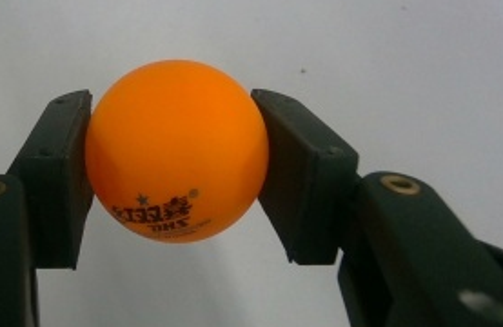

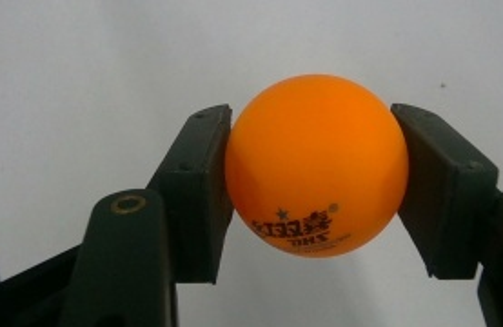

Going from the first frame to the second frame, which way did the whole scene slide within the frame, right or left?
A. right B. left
A. right

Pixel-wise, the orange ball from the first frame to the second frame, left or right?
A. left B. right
B. right

